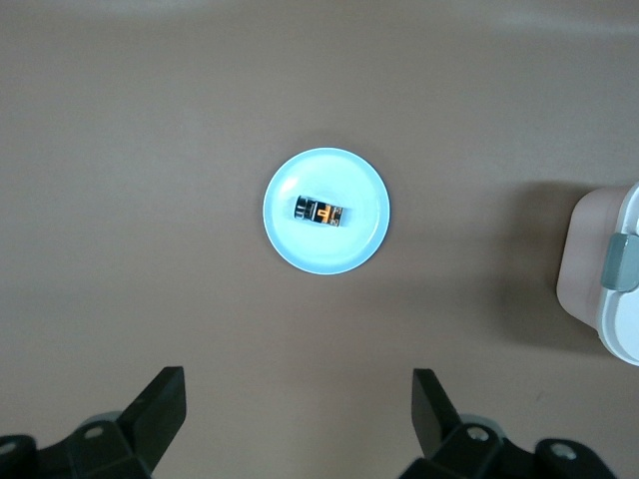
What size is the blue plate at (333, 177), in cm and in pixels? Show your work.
Actual span ≈ 18.6 cm
Edges: (326, 148), (326, 273)
Span in the image = 273 − 148 = 125 px
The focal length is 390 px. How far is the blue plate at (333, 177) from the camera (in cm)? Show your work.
Depth = focal length × actual span / span in the image = 390 × 18.6 / 125 = 58.0 cm
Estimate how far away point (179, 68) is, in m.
0.565
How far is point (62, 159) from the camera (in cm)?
58.3
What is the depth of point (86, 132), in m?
0.578
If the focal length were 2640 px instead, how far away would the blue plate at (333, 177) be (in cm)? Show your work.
Depth = focal length × actual span / span in the image = 2640 × 18.6 / 125 = 392.8 cm
